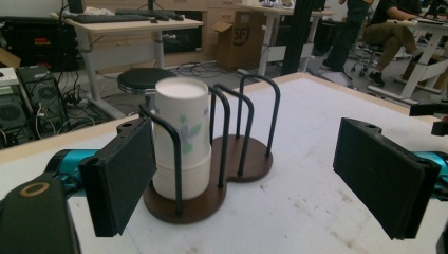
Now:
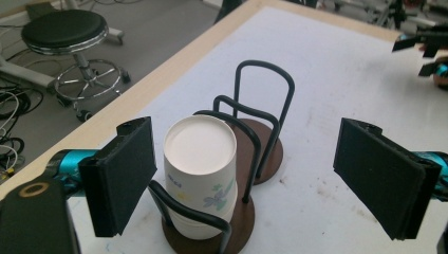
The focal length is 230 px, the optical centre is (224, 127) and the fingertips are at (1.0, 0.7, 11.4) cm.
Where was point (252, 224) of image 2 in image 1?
[217, 204]
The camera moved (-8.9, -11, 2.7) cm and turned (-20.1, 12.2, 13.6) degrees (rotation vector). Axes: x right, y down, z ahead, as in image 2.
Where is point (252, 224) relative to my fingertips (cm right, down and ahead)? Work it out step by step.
Match in image 1: (217, 204)
Lens distortion: small
Without the rotation = (217, 204) rotated by (20.1, -12.2, -13.6) degrees = (177, 127)
Disparity in y = 127 − 224 = -97 px
Pixels from centre = 127 − 127 = 0 px
Depth = (focal length × move down − pixels from centre × move ahead) / disparity = (230 × (-11) − 0 × 2.7) / (-97) = (-2530 − 0) / (-97) = -2530 / (-97) = 26.1 cm
Right of the camera = (x − centre x) × depth / focal length = (252 − 224) × 26.1 / 230 = 3.2 cm
Down from the camera = (y − centre y) × depth / focal length = (224 − 127) × 26.1 / 230 = 11.0 cm
Offset = (right, down, depth) − fingertips = (3.2, 11.0, 26.1) − (1.0, 0.7, 11.4) = (2.2, 10.3, 14.7) cm
Between the fingers? no
